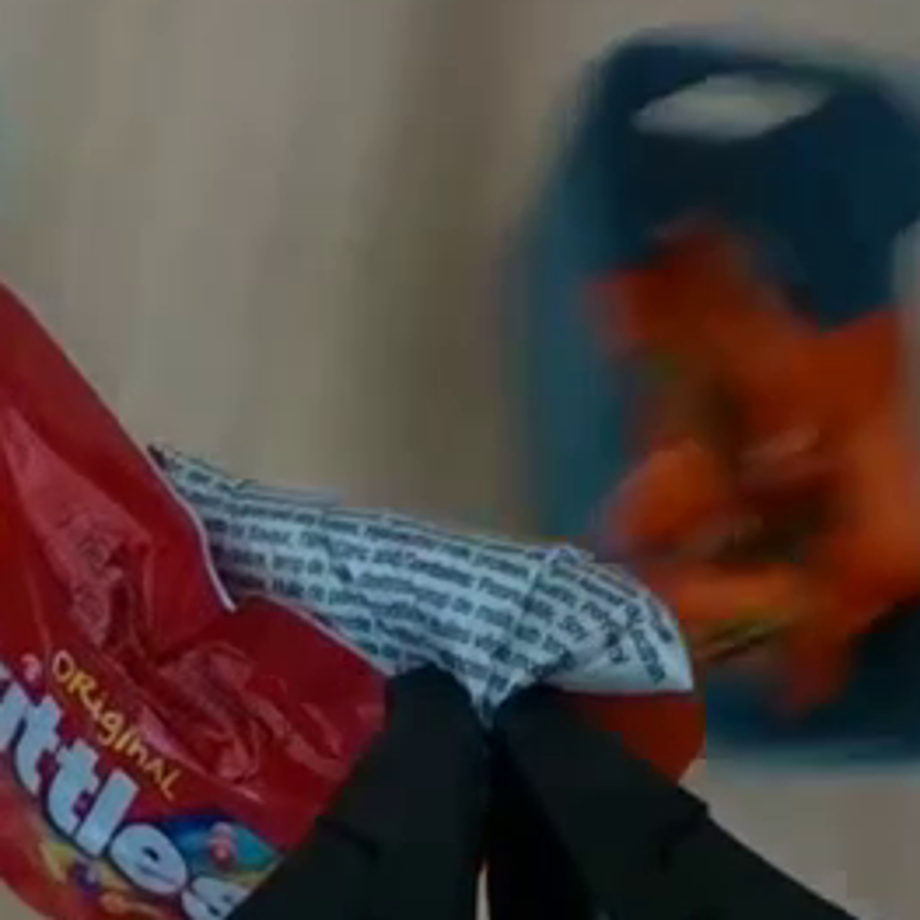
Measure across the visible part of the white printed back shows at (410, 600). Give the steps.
True span ≈ 4.7 cm
Opposite edges: (220, 555), (689, 668)
Span in pixels = √((689 − 220)² + (668 − 555)²) = 482 px
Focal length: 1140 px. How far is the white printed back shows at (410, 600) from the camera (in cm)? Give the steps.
Distance from the camera = focal length × true span / span in pixels = 1140 × 4.7 / 482 = 11.1 cm
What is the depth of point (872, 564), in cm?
24.7
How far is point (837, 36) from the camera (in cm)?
33.5
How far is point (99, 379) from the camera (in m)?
0.254
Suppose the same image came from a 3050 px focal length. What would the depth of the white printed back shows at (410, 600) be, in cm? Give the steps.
Distance from the camera = focal length × true span / span in pixels = 3050 × 4.7 / 482 = 29.7 cm
